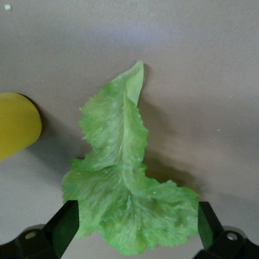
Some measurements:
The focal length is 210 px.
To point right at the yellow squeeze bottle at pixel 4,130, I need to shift 9 cm left and 6 cm up.
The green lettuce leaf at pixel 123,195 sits 2 cm from the gripper's fingertips.
